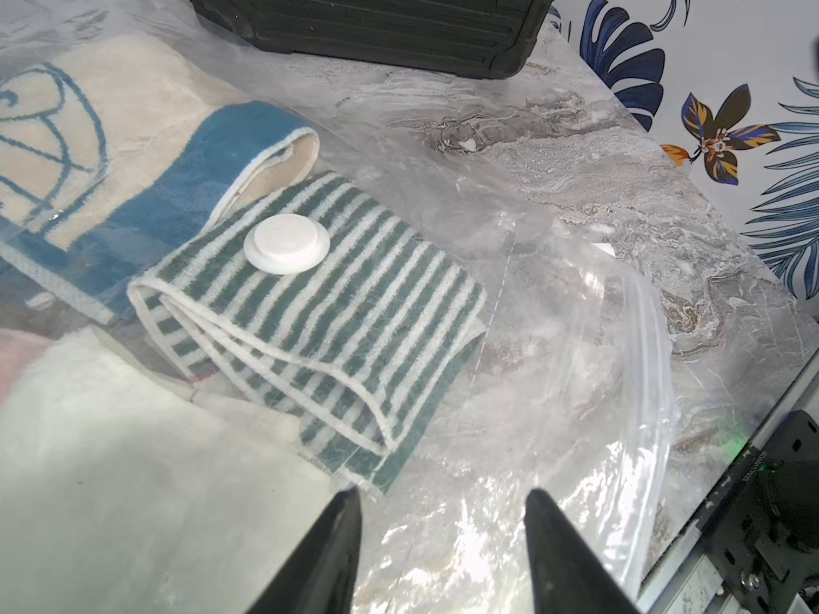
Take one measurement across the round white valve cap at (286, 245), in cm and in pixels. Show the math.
Physical size ≈ 4.1 cm
Edge pixels: (286, 213), (286, 274)
Size in pixels = 274 − 213 = 61 px
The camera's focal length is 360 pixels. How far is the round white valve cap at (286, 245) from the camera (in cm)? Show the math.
Depth = focal length × physical size / size in pixels = 360 × 4.1 / 61 = 24.2 cm
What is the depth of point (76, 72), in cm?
26.1
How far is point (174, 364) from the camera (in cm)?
22.9
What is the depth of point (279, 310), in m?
0.23
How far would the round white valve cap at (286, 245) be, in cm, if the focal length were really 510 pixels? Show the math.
Depth = focal length × physical size / size in pixels = 510 × 4.1 / 61 = 34.3 cm
